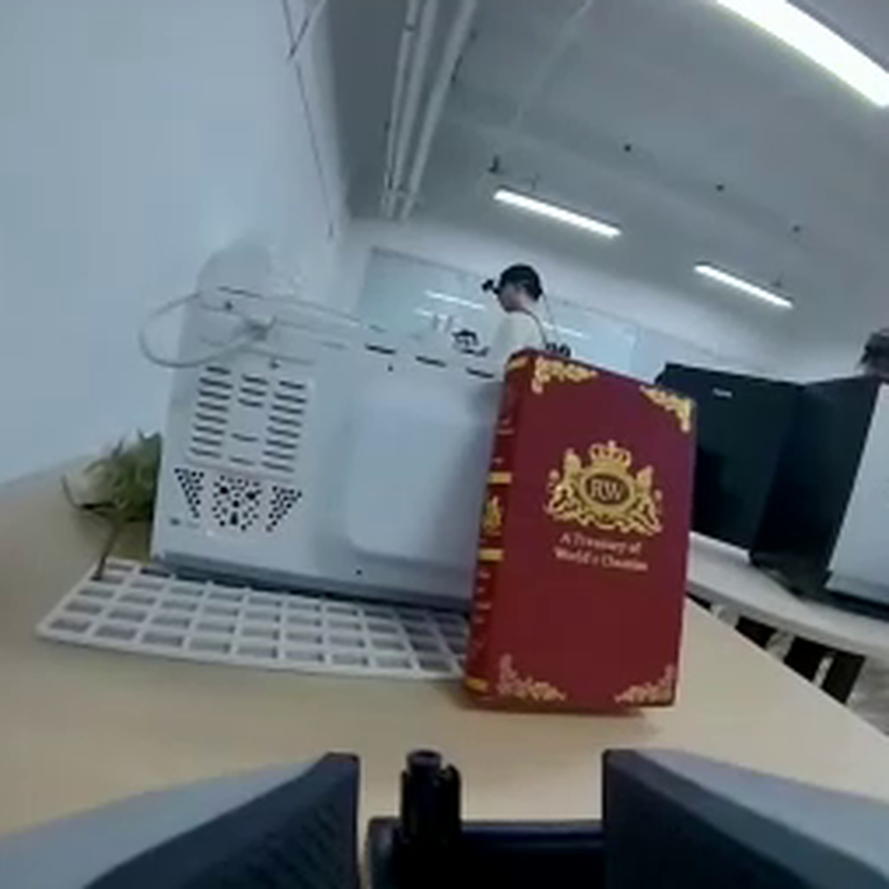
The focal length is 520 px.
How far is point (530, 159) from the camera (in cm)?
468.5
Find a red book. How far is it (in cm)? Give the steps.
Location: (579, 537)
Opposite edges: (565, 713), (599, 368)
Size in the image = sqrt((599 - 565)^2 + (713 - 368)^2) = 347 px
True size ≈ 28.0 cm
Depth = focal length * true size / size in the image = 520 * 28.0 / 347 = 42.0 cm
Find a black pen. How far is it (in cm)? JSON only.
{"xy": [432, 820], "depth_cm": 10.6}
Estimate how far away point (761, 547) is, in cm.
127.9
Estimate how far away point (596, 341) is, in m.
5.395
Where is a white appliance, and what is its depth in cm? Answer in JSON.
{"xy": [302, 456], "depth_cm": 44.8}
